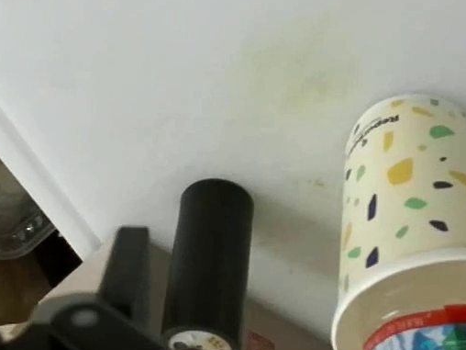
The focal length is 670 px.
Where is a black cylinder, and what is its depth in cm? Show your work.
Pixel: (214, 231)
Endpoints: (171, 265), (246, 273)
Apparent size = √((246 - 171)² + (273 - 265)²) = 75 px
True size ≈ 3.7 cm
Depth = focal length · true size / apparent size = 670 · 3.7 / 75 = 33.1 cm
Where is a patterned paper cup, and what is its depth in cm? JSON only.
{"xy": [429, 219], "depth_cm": 24.0}
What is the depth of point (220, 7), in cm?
29.1
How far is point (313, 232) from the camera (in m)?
0.381
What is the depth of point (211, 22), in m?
0.296
